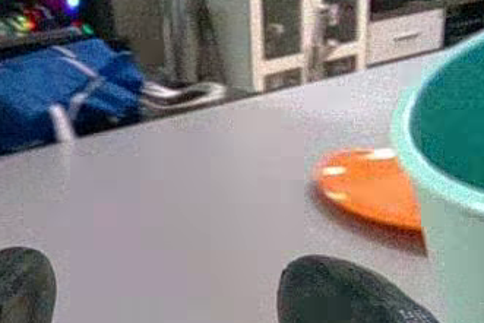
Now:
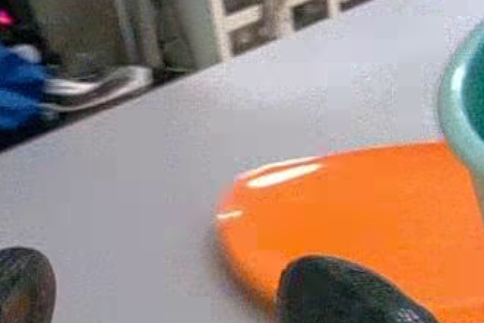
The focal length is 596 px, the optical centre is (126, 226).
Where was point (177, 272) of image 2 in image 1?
[297, 204]
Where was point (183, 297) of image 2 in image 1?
[306, 216]
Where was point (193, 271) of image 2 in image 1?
[309, 204]
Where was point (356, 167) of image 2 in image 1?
hidden
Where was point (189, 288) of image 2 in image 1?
[308, 212]
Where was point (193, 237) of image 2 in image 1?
[303, 187]
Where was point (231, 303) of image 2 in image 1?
[342, 220]
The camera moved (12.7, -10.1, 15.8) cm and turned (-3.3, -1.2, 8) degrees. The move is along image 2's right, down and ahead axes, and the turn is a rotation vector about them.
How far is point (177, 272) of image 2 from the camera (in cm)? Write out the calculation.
In image 1: (297, 204)
Lens distortion: small
With the camera's turn undone = (297, 204) rotated by (3.3, 1.2, -8) degrees = (304, 145)
Shift in x = 304 − 177 = 127 px
Pixels from centre = 304 − 126 = 178 px
Depth = (focal length × move right − pixels from centre × move ahead) ÷ shift = (596 × 12.7 − 178 × 15.8) ÷ 127 = (7569.2 − 2812.4) ÷ 127 = 4756.8 ÷ 127 = 37.5 cm
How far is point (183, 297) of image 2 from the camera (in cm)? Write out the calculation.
In image 1: (306, 216)
Lens distortion: small
With the camera's turn undone = (306, 216) rotated by (3.3, 1.2, -8) degrees = (315, 155)
Shift in y = 155 − 297 = -142 px
Pixels from centre = 155 − 226 = -71 px
Depth = (focal length × move down − pixels from centre × move ahead) ÷ shift = (596 × (-10.1) − (-71) × 15.8) ÷ (-142) = (-6019.6 − (-1121.8)) ÷ (-142) = -4897.8 ÷ (-142) = 34.5 cm
